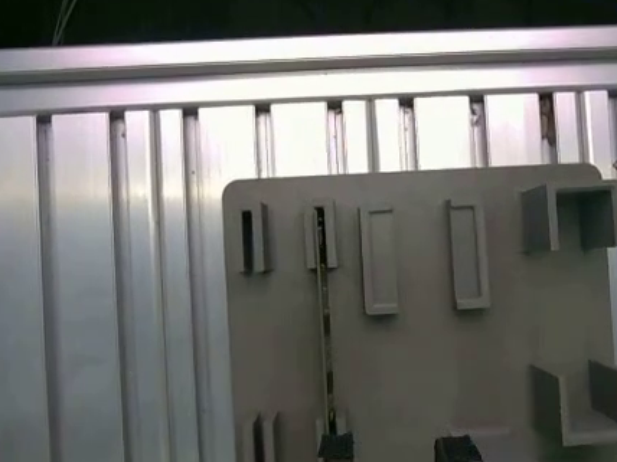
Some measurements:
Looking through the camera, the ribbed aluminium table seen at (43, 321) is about 32.1 cm away.
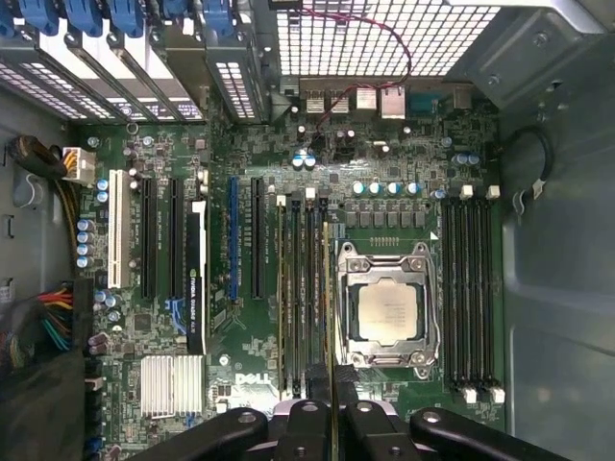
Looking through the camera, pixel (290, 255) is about 28.6 cm away.
